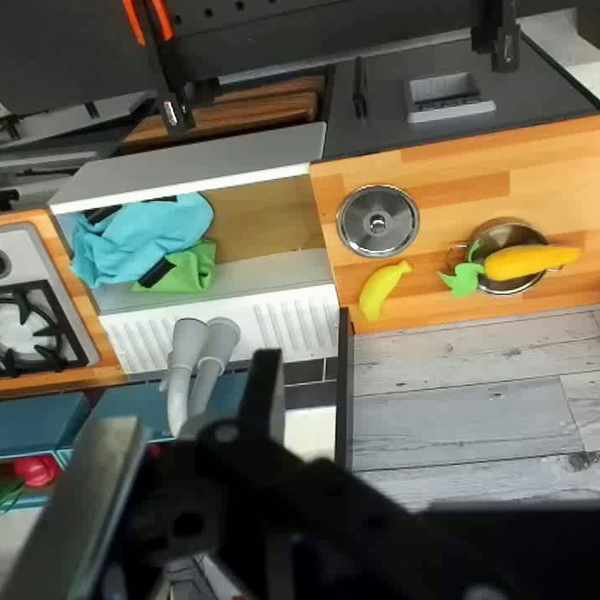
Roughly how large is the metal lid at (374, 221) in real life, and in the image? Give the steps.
Real size ≈ 9.6 cm
Endpoints: (337, 221), (418, 221)
Size in pixels = 418 - 337 = 81 px
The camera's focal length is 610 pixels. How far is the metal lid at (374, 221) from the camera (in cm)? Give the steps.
Distance from the camera = focal length * real size / size in pixels = 610 * 9.6 / 81 = 72.3 cm
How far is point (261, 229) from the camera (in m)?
0.85
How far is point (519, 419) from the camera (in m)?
0.65
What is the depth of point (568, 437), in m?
0.61
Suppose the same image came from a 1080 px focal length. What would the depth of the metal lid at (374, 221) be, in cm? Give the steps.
Distance from the camera = focal length * real size / size in pixels = 1080 * 9.6 / 81 = 128.0 cm
